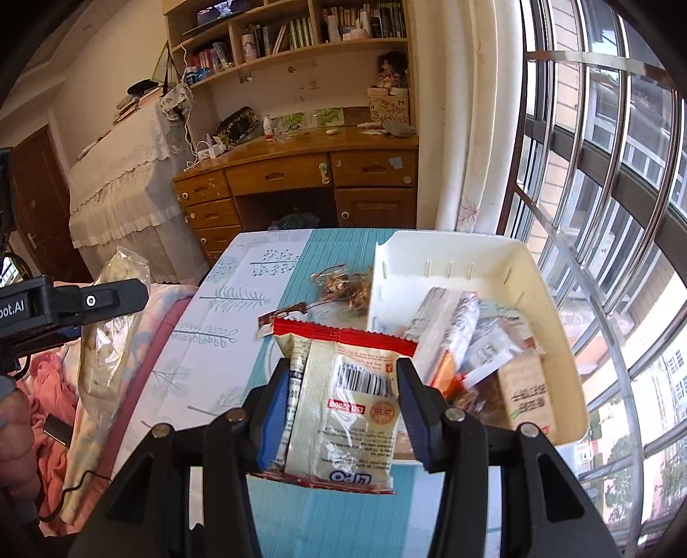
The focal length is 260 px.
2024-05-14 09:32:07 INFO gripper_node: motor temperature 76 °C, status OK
Question: Depth estimate for the spot at (296, 318), please.
Answer: About 38.4 cm.

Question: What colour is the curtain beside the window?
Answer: White

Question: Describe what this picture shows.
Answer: A gripper holds a snack packet above a table with a plastic bin of other packets on it, in a room with a wooden desk, shelves and a barred window.

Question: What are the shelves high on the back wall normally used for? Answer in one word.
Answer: Storage

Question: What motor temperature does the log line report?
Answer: 76 °C

Question: The spot at (363, 380) is how far from the camera?
Answer: It's about 11.1 cm away.

